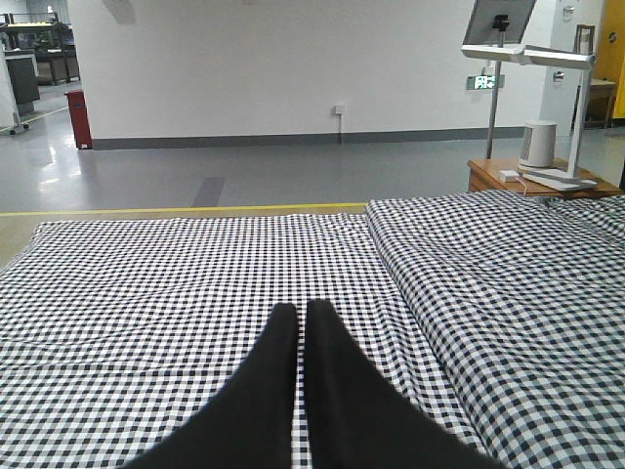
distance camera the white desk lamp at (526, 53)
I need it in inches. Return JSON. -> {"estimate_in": 60.2}
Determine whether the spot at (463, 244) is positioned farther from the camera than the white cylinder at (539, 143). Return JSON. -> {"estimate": false}
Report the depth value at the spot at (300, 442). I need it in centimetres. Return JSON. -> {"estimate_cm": 68.4}
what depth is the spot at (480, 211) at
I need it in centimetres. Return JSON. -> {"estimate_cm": 128.9}
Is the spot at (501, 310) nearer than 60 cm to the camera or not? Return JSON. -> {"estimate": false}
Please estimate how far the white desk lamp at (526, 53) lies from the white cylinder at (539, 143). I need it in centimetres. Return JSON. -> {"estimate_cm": 47.7}
